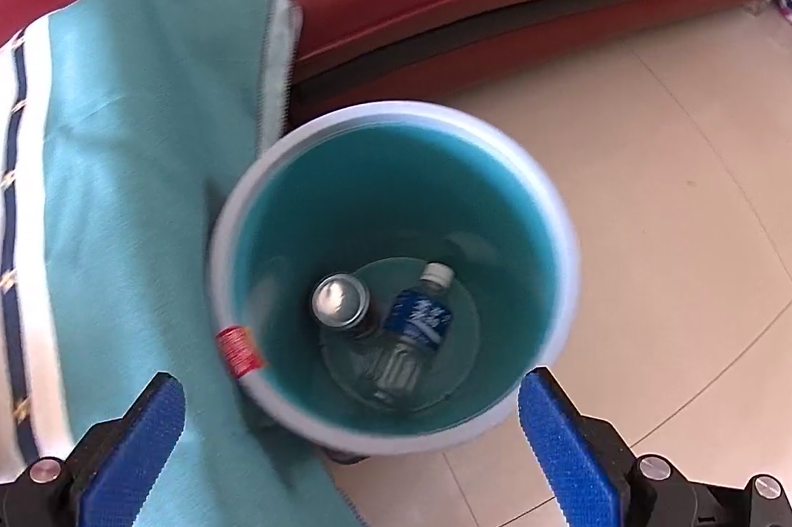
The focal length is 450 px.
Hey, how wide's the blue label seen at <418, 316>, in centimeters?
6.2 centimeters
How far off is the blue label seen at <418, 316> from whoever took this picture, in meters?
0.444 meters
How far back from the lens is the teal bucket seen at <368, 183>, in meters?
0.377 meters
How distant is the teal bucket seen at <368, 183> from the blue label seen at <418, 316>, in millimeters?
147 millimeters
